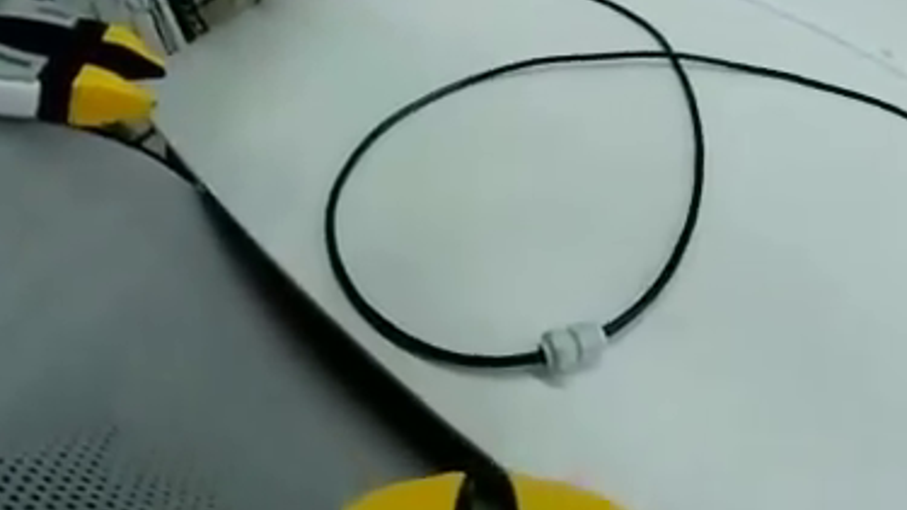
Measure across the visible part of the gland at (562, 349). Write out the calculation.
Physical span ≈ 3.3 cm
Endpoints: (540, 349), (603, 349)
Span in the image = 603 - 540 = 63 px
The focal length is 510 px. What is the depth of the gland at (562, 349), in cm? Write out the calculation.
Depth = focal length * physical span / span in the image = 510 * 3.3 / 63 = 26.7 cm
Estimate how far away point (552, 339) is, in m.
0.25
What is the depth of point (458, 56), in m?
0.43
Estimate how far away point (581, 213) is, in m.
0.31
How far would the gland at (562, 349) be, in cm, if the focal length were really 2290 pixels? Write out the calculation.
Depth = focal length * physical span / span in the image = 2290 * 3.3 / 63 = 120.0 cm
